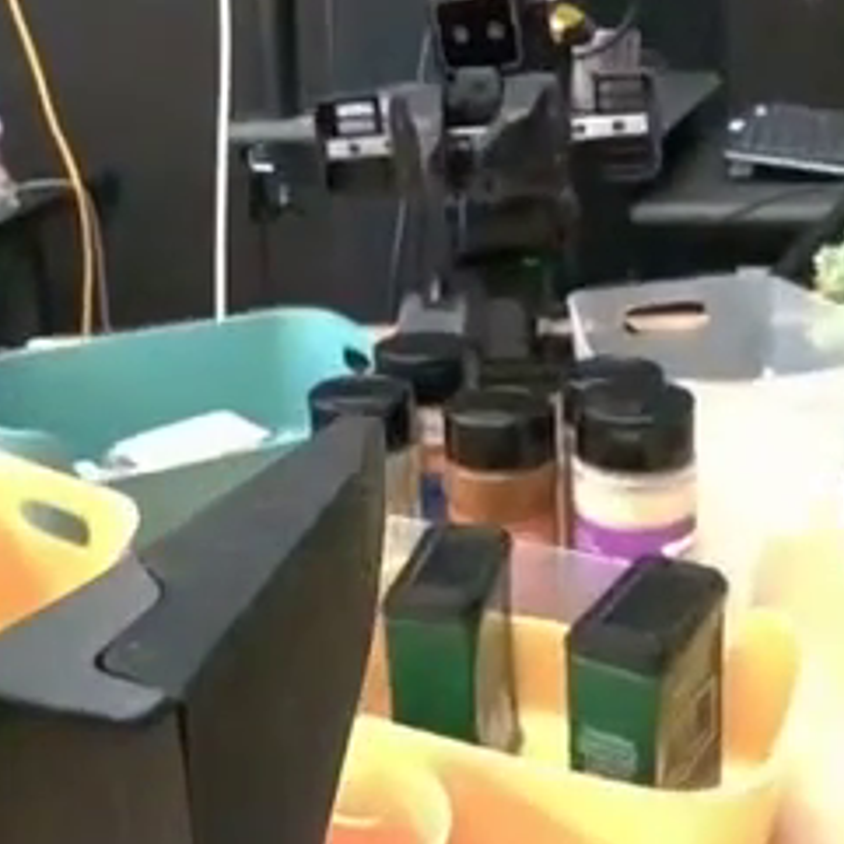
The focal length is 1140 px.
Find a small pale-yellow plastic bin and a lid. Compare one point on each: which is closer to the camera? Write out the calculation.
Small pale-yellow plastic bin: pixel (555, 828), depth ≈ 30.5 cm
Lid: pixel (499, 425), depth ≈ 42.7 cm
Depths: 30.5 < 42.7
Answer: small pale-yellow plastic bin
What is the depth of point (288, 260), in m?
1.330
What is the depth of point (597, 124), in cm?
59.1
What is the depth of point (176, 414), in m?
0.684
